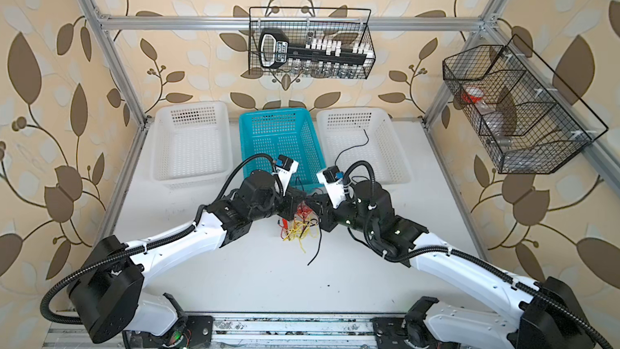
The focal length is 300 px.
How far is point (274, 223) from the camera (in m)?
0.86
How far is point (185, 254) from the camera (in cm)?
51.7
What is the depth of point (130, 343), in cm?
73.4
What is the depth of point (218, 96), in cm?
117.8
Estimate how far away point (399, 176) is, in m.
0.98
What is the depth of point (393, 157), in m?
1.03
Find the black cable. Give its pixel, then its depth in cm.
(363, 144), 112.3 cm
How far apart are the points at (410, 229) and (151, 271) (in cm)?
47.8
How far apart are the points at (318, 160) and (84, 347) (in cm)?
79.9
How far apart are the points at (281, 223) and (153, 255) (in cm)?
44.4
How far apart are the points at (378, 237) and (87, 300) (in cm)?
51.3
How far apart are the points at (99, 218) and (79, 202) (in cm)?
13.0
